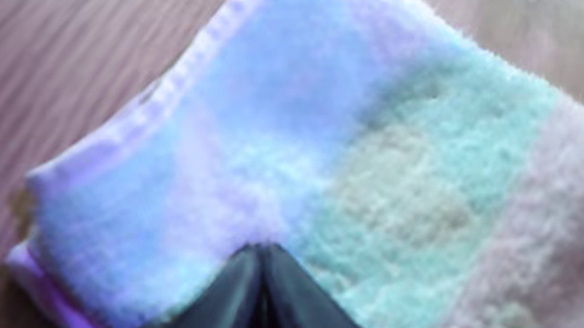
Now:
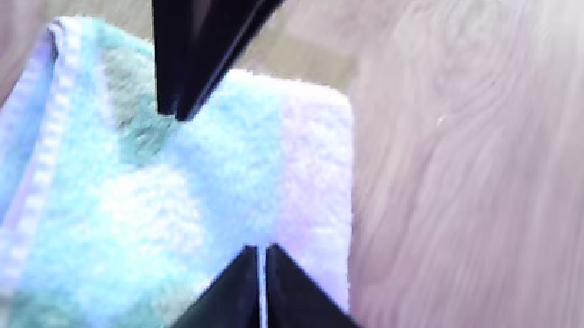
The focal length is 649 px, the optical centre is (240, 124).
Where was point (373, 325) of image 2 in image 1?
out of view
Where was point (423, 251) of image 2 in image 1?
out of view
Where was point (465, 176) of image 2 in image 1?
out of view
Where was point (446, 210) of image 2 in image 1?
out of view
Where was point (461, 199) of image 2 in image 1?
out of view
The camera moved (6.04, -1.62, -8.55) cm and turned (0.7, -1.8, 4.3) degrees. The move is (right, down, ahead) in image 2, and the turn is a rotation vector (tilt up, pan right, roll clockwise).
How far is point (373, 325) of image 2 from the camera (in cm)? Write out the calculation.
Same point in image 1: out of view, so can't triangulate
Depth ≈ 22.7 cm
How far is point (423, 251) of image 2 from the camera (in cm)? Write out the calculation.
Same point in image 1: out of view, so can't triangulate
Depth ≈ 24.8 cm
